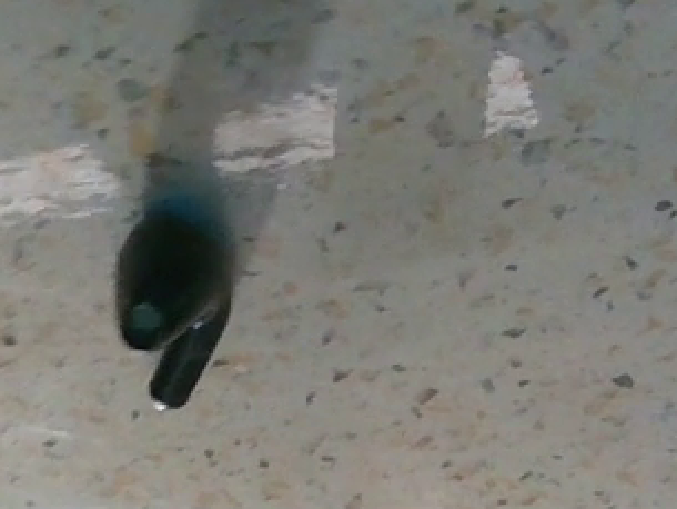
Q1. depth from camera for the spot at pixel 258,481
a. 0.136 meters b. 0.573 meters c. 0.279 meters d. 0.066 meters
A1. a

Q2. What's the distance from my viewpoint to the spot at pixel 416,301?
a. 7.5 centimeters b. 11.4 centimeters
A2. b

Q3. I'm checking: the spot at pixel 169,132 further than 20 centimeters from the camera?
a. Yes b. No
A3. b

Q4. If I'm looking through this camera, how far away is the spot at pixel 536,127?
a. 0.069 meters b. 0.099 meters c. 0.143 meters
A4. b

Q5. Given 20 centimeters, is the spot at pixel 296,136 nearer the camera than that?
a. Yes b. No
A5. a

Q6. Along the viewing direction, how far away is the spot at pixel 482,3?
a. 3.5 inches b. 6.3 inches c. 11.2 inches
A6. a

